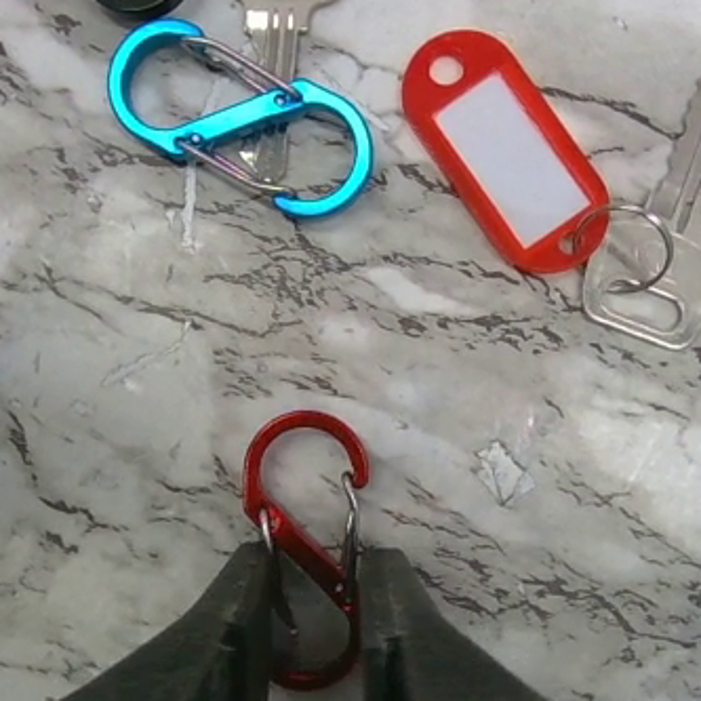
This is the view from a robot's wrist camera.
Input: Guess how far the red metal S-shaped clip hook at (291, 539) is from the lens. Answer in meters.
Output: Approximately 0.152 meters
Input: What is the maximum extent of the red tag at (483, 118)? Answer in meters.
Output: Approximately 0.049 meters
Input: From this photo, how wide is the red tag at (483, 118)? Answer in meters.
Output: Approximately 0.022 meters
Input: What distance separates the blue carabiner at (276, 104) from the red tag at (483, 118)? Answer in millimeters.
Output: Approximately 37 millimeters
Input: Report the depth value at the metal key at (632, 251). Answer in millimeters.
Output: Approximately 149 millimeters
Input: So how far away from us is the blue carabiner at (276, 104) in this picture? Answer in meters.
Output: Approximately 0.145 meters
